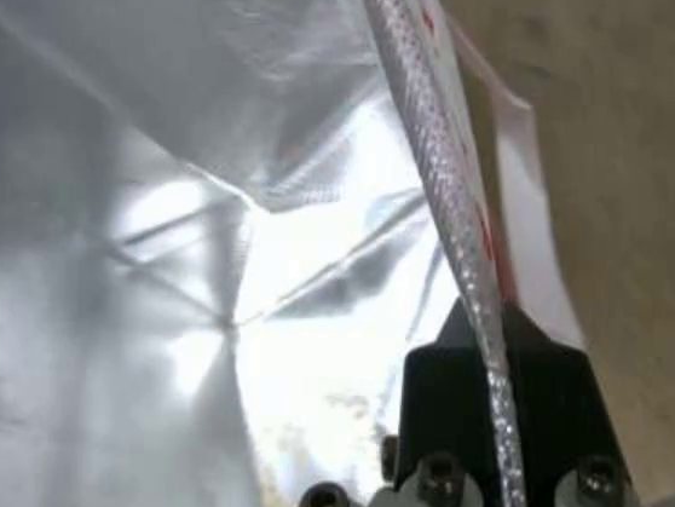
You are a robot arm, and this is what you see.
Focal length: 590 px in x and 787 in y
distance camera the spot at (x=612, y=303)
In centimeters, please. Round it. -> Estimated at 56 centimeters.
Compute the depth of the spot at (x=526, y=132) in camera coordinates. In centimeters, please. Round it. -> Roughly 65 centimeters.
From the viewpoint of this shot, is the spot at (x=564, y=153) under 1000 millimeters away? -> Yes
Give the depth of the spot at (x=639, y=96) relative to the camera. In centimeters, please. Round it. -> 65 centimeters, roughly.
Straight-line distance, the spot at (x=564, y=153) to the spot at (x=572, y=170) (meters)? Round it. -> Estimated: 0.02 meters.
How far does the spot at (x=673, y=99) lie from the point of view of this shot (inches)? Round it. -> Depth: 25 inches.
